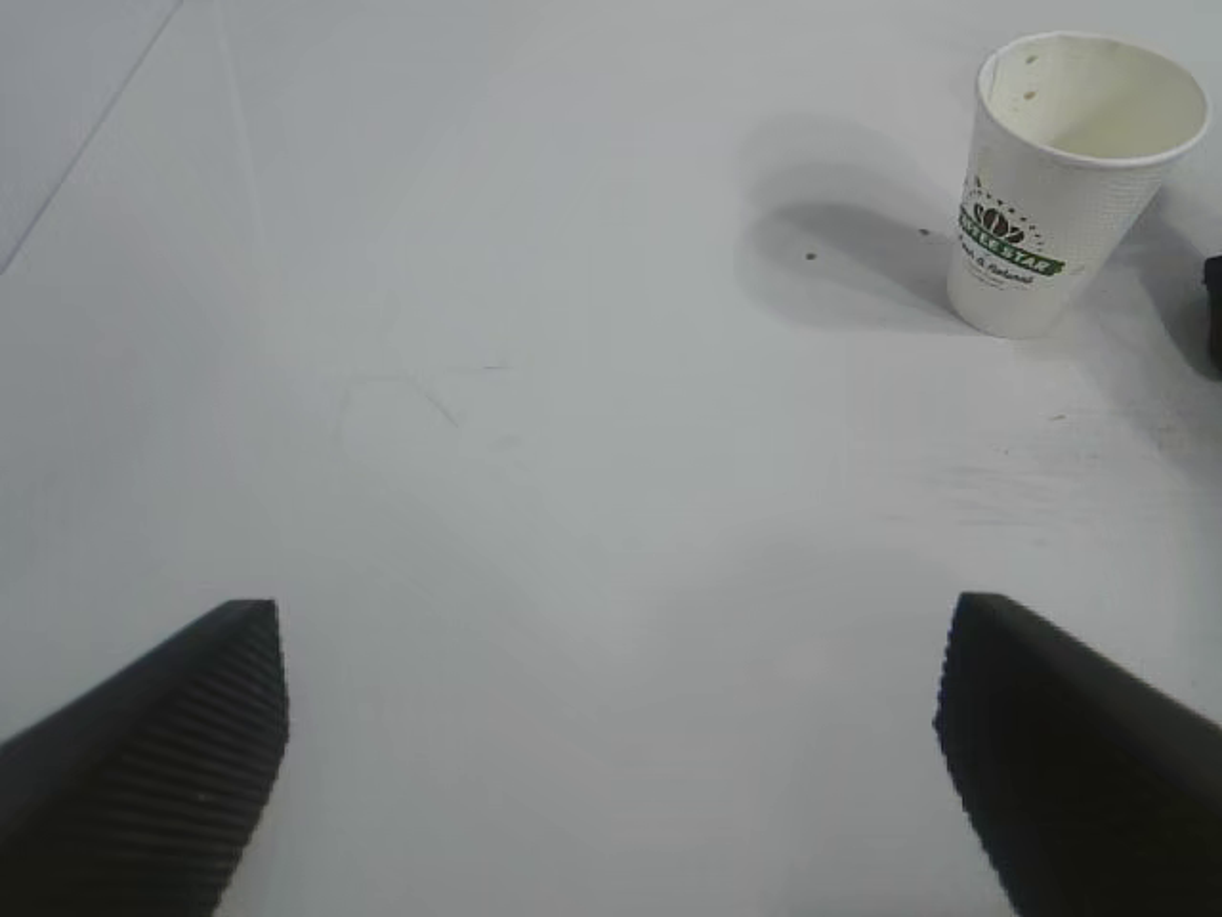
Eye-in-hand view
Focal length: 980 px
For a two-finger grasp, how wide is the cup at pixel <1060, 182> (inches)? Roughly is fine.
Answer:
Roughly 3 inches.
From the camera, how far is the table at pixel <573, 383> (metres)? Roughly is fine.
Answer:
0.46 metres, roughly.
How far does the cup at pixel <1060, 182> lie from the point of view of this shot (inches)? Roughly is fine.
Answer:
Close to 15 inches.
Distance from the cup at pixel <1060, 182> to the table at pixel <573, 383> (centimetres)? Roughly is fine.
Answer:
22 centimetres
